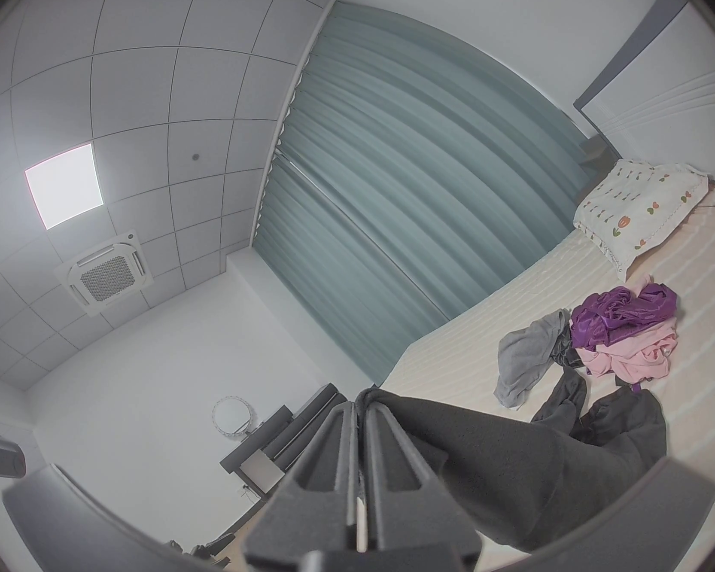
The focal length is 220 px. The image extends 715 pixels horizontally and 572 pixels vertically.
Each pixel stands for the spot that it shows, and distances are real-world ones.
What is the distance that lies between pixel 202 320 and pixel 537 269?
3662mm

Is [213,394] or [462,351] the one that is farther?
[213,394]

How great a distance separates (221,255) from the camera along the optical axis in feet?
9.638

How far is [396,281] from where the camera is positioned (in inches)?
81.73

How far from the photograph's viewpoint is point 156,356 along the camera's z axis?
2.203 meters

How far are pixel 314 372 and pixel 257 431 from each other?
1083mm

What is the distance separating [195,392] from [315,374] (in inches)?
63.28

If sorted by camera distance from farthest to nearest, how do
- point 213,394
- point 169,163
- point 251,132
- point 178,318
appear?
point 178,318
point 213,394
point 251,132
point 169,163

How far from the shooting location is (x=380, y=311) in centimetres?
235.5

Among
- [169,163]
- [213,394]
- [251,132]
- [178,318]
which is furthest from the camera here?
[178,318]

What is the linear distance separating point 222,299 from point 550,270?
3694 mm

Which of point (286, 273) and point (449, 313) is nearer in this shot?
point (449, 313)

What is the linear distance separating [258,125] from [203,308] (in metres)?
2.523

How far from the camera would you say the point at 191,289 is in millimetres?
2887

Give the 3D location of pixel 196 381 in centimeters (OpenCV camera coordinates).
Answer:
(-205.4, 120.5, 229.8)

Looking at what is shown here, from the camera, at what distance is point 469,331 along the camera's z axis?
1142mm

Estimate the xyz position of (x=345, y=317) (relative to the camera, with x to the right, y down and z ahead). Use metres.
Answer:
(-0.149, 0.396, 2.736)

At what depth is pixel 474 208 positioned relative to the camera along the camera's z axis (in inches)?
55.77

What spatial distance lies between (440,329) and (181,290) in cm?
340.8

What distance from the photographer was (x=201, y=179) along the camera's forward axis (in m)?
1.812

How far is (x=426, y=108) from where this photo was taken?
1276 millimetres

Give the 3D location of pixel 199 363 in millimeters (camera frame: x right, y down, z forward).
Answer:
(-2077, 1006, 2434)

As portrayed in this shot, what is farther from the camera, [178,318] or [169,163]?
[178,318]
